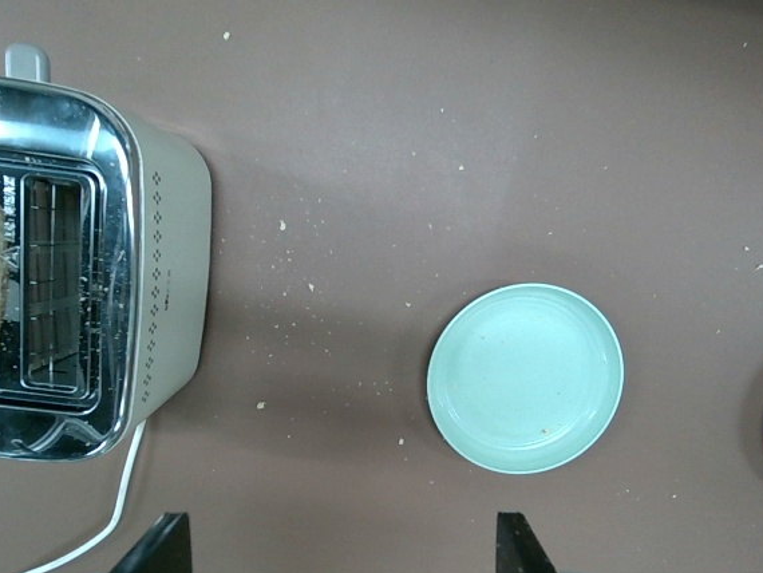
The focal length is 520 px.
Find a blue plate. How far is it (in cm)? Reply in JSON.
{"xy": [526, 367], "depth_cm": 53.3}
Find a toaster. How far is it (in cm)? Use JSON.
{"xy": [103, 194], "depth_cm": 32.0}
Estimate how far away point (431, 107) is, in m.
0.487
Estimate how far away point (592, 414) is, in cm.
53.9
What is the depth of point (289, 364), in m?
0.530
